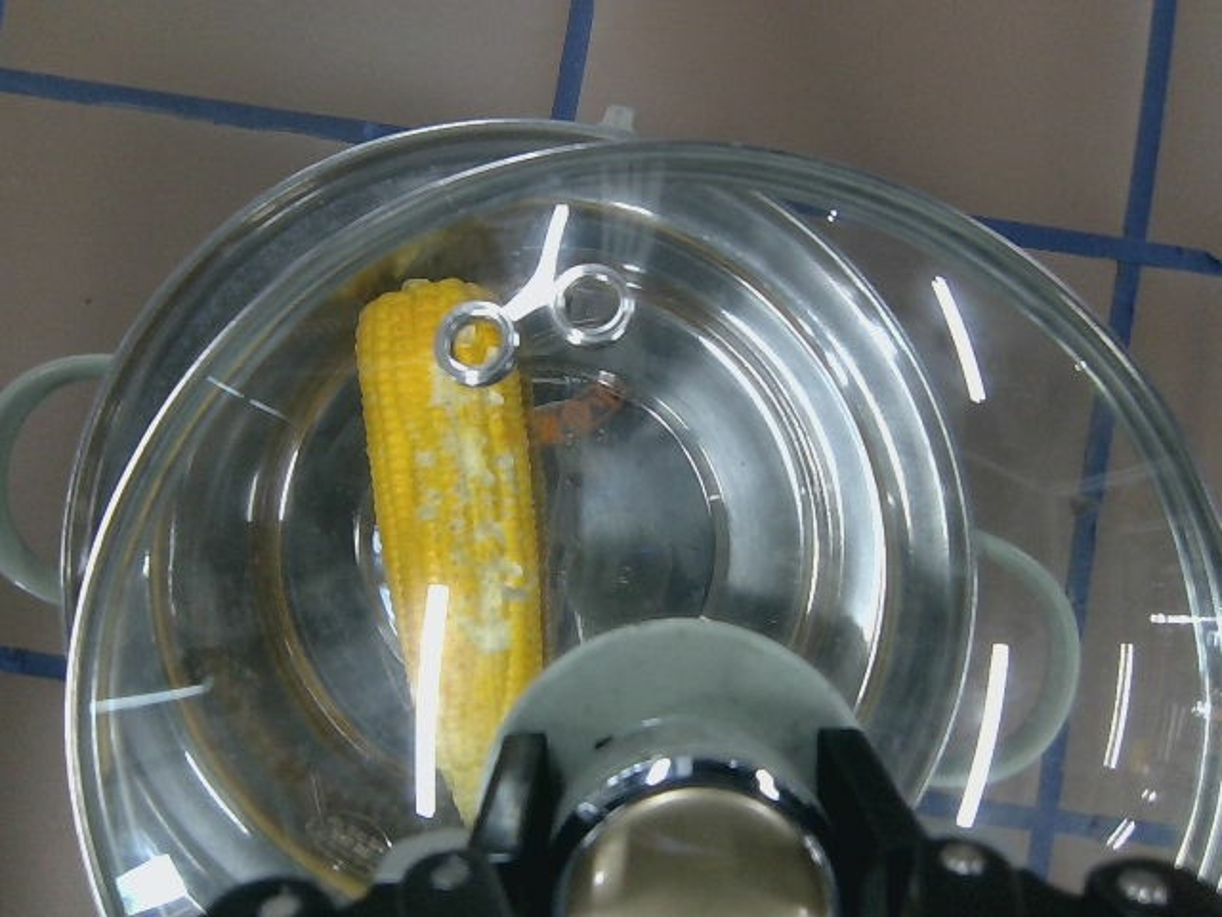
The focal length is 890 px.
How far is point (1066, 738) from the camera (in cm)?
36.4
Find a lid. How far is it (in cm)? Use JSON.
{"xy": [816, 411], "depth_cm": 25.9}
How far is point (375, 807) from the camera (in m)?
0.243
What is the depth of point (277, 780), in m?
0.225
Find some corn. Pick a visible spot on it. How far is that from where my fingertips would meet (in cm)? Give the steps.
Where the fingertips would meet: at (680, 778), depth ≈ 16.0 cm
Corn: at (447, 440), depth ≈ 26.6 cm
Ahead = object depth − fingertip depth = 26.6 − 16.0 = 10.6 cm
Right of the fingertips ≈ -6.2 cm
Down from the fingertips ≈ -6.3 cm
Distance = √(ahead² + right² + down²) = √(10.6² + (-6.2)² + (-6.3)²) = 13.8 cm
